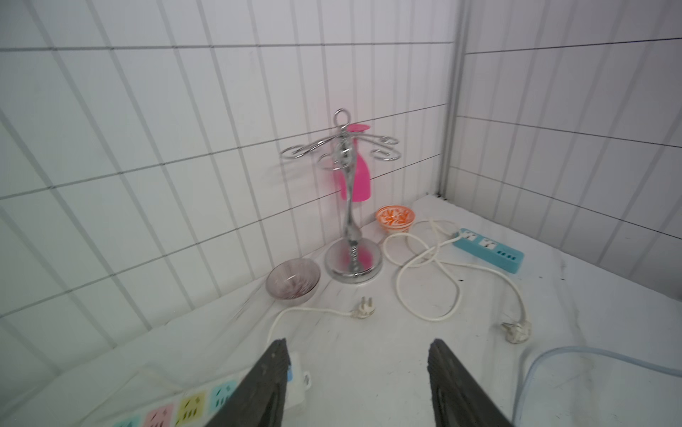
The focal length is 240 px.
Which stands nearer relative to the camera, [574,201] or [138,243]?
[138,243]

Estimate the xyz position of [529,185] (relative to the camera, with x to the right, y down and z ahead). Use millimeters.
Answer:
(492, -76, 671)

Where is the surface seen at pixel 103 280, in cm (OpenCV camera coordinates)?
(-43.9, 10.9, 42.1)

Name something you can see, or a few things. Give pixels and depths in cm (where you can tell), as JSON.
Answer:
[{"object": "cord", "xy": [552, 352]}, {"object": "bright blue strip", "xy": [491, 252], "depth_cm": 56.7}]

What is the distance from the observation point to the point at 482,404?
0.064 m

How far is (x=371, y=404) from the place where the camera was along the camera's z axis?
0.357 metres

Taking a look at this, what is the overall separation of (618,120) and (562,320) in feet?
1.323

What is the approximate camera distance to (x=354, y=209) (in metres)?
0.694

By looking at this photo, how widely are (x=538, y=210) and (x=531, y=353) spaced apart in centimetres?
41.4

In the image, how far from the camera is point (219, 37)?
392 millimetres

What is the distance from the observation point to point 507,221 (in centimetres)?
75.4

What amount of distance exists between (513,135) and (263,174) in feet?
2.172

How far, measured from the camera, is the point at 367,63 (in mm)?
541

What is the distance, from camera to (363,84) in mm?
558

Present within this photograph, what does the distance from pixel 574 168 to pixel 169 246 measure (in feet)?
2.986

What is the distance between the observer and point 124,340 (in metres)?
0.472

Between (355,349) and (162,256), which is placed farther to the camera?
(162,256)

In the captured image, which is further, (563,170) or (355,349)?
(563,170)
